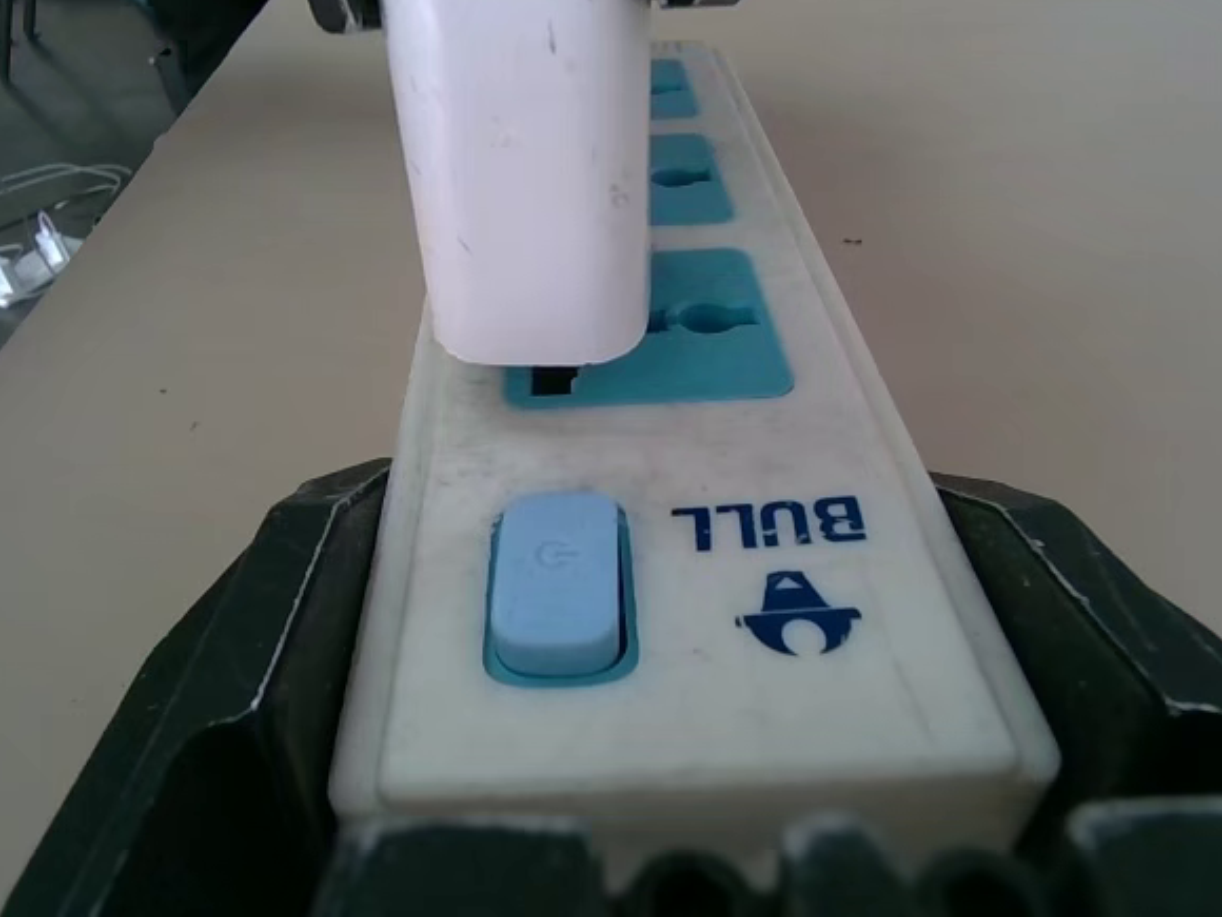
Measured across, the switch comes to 1.1 centimetres.
Taking its longest dimension, the switch measures about 1.7 centimetres.
The distance between the lens and the white charger is 6.9 centimetres.
